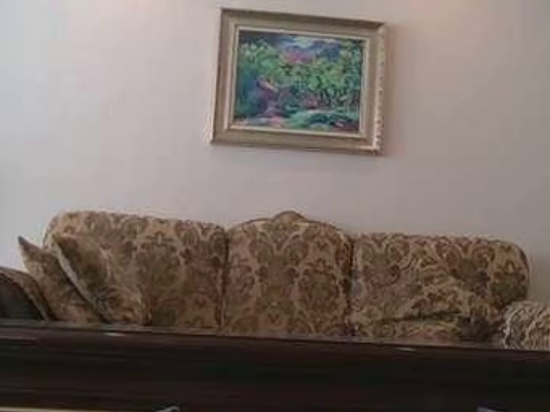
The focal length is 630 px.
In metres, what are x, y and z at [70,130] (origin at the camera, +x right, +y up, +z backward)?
(-0.901, 0.327, -2.861)

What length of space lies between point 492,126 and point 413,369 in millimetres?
2401

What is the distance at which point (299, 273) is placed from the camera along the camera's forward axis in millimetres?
2476

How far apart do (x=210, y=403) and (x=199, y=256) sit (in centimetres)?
174.7

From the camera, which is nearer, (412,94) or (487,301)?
(487,301)

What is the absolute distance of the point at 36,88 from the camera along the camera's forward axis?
9.487 feet

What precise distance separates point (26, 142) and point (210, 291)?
1.11m

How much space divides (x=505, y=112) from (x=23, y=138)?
2.18 metres

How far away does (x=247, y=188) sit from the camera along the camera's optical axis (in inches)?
111.78

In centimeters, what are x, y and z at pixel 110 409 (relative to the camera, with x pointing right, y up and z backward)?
(-19.9, -24.5, -74.4)

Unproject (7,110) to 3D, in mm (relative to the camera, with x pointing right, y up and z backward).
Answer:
(-1176, 412, -2867)

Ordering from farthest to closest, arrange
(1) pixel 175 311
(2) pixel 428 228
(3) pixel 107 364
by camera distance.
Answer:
(2) pixel 428 228 → (1) pixel 175 311 → (3) pixel 107 364

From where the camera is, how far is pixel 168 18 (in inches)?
117.16

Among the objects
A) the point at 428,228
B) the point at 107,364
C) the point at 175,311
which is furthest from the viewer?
the point at 428,228

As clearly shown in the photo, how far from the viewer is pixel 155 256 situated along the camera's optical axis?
2448 millimetres

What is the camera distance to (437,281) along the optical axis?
7.669 feet

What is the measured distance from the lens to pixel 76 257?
1.99 metres

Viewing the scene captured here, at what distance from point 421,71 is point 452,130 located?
12.02 inches

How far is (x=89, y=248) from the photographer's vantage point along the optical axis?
2.02m

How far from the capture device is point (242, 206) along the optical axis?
111.11 inches

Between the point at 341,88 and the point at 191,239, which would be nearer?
the point at 191,239

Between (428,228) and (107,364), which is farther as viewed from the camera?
(428,228)

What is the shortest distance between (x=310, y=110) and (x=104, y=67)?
94.2cm
